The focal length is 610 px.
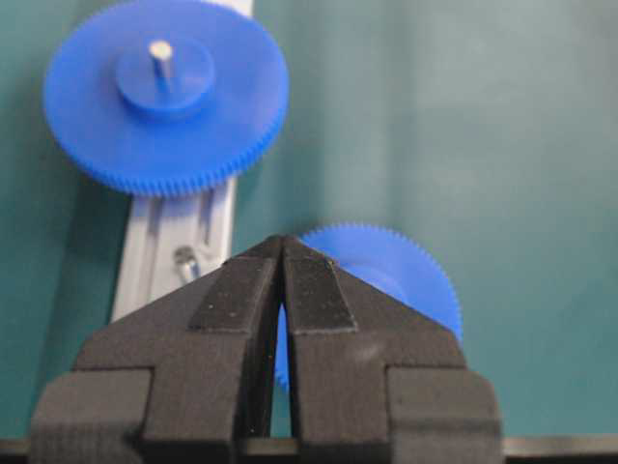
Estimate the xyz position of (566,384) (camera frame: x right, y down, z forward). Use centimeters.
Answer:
(14.8, 8.6, 33.7)

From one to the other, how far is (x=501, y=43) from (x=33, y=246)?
0.384 meters

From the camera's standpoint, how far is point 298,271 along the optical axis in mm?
131

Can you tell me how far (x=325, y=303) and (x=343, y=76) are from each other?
14.91 inches

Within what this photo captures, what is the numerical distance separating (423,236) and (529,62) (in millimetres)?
195

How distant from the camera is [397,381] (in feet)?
0.294

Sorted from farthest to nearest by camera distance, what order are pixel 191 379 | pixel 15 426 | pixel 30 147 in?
pixel 30 147 > pixel 15 426 > pixel 191 379

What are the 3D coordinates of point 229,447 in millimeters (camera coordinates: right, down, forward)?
(-9, 29, 82)

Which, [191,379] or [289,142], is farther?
[289,142]

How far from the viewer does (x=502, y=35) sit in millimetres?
502

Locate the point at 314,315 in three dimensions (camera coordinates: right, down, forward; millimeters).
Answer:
(3, 15, 106)

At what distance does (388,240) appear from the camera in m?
0.378

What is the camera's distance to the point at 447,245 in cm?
38.9

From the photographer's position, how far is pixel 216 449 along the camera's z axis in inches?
3.30

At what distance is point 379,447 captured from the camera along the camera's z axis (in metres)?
0.085

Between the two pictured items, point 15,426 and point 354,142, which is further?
point 354,142

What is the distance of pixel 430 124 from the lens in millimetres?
443

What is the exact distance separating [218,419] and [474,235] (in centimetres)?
33.2

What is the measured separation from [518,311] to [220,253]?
17.7 centimetres

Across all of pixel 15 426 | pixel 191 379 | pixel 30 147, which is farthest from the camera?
pixel 30 147

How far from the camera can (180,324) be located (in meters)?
0.098

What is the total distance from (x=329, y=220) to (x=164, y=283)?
0.115m

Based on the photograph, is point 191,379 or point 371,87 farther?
point 371,87
